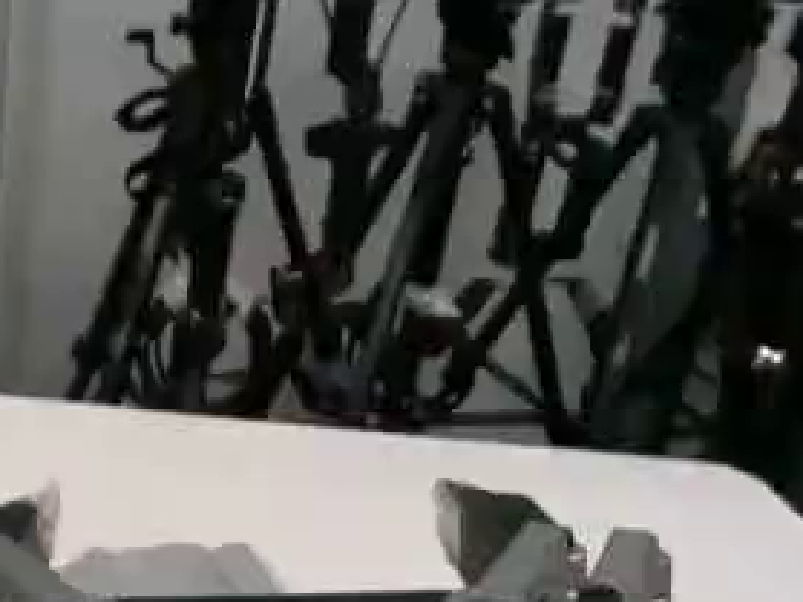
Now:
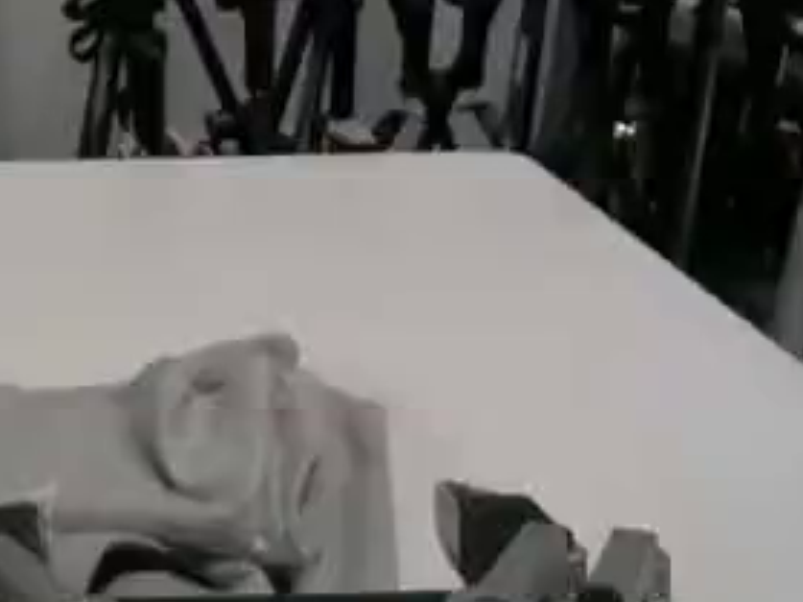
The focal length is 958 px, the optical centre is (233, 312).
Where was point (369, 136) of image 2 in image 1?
[451, 308]
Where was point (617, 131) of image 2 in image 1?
[759, 356]
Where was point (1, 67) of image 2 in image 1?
[33, 162]
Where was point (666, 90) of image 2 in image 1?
out of view
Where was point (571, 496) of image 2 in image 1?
out of view
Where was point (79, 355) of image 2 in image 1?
out of view
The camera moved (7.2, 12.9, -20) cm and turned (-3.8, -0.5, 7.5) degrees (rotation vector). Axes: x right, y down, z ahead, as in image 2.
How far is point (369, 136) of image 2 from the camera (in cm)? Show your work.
In image 1: (451, 308)
Lens distortion: small
Corrected for the turn = (451, 308) rotated by (3.8, 0.5, -7.5) degrees = (454, 215)
Disparity in x = 454 - 369 = 85 px
Pixels from centre = 454 - 233 = 221 px
Depth = (focal length × move right - pixels from centre × move ahead) / disparity = (958 × 7.2 - 221 × (-20)) / 85 = (6897.6 - (-4420)) / 85 = 11317.6 / 85 = 133.1 cm
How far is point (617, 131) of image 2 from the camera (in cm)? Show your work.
In image 1: (759, 356)
Lens distortion: small
Corrected for the turn = (759, 356) rotated by (3.8, 0.5, -7.5) degrees = (768, 223)
Disparity in x = 768 - 617 = 151 px
Pixels from centre = 768 - 233 = 535 px
Depth = (focal length × move right - pixels from centre × move ahead) / disparity = (958 × 7.2 - 535 × (-20)) / 151 = (6897.6 - (-10700)) / 151 = 17597.6 / 151 = 116.5 cm
